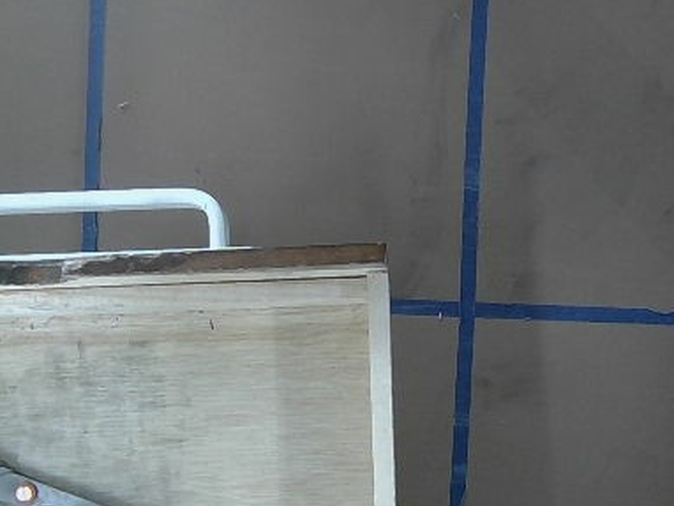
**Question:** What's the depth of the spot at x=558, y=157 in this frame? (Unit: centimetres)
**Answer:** 51.3

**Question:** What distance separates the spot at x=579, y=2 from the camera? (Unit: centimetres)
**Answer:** 51.5

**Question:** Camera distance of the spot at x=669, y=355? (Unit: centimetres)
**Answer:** 50.2

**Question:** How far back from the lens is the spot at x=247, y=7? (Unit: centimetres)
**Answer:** 53.3

